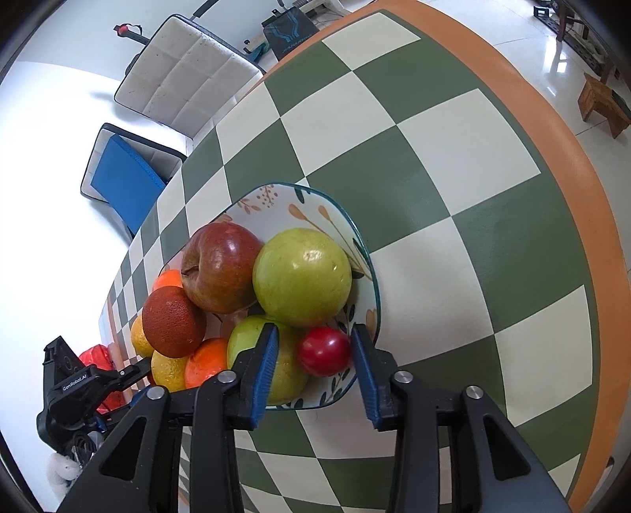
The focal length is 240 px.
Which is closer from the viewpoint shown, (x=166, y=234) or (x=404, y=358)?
(x=404, y=358)

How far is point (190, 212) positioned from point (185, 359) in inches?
6.57

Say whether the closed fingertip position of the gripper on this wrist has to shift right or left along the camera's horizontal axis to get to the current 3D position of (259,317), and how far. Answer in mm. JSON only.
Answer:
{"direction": "left", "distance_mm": 33}

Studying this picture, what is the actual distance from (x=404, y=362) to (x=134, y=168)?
98.7 cm

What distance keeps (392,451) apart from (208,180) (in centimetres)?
30.8

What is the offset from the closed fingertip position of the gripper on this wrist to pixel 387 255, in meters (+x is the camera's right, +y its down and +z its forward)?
(0.045, -0.044, 0.016)

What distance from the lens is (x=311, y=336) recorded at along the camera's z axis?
121mm

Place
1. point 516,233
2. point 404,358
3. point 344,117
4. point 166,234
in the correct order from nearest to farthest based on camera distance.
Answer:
point 516,233, point 404,358, point 344,117, point 166,234

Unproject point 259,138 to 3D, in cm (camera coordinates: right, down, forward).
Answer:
(-5.0, -12.2, 20.2)

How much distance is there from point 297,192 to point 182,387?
189mm

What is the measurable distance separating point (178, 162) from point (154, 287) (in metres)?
0.91

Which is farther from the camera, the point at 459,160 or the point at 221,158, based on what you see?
the point at 221,158

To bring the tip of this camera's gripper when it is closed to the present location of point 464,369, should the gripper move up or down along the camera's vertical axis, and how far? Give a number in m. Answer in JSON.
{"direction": "down", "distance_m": 0.025}

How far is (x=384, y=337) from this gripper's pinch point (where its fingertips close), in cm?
4.7

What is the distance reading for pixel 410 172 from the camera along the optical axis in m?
0.14

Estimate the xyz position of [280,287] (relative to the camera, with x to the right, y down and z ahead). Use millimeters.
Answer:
(-14, 9, 109)

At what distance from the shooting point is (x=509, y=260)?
0.347ft

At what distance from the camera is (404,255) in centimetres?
14.0

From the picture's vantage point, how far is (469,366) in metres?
0.12

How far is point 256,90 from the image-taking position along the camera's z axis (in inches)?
8.24

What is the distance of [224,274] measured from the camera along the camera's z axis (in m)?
0.13

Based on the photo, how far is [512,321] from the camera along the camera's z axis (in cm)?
10.3

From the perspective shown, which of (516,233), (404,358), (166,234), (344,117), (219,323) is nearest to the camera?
(516,233)

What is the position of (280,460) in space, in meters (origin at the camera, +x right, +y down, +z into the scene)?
(-0.032, 0.193, 0.186)

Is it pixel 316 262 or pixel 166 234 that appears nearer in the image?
pixel 316 262

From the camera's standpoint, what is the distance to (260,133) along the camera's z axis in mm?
202

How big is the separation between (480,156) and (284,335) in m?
0.16
